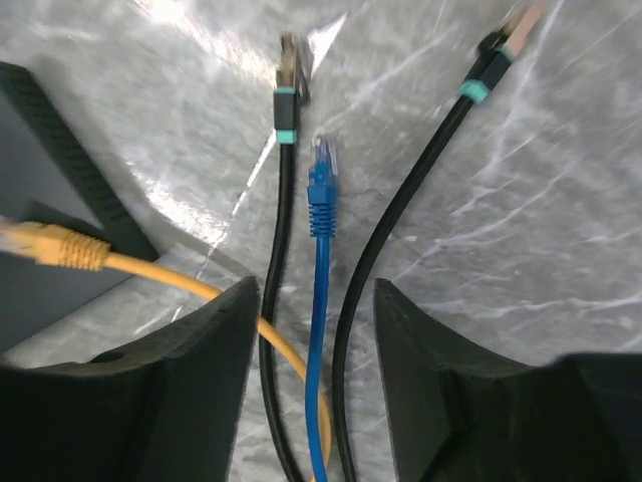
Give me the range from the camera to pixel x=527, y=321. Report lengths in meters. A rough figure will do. About 0.20 metres.
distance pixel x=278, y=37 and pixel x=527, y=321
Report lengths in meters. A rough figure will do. About 0.18 metres.
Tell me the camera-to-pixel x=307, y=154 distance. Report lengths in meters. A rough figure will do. About 0.18 metres.
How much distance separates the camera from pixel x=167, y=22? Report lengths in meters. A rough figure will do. About 0.16 metres.
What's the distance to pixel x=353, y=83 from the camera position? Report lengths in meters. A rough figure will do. About 0.17 metres.
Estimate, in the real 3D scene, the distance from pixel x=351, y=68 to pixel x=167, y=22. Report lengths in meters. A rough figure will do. About 0.08 metres.
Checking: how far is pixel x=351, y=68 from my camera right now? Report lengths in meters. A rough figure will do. About 0.17 metres.
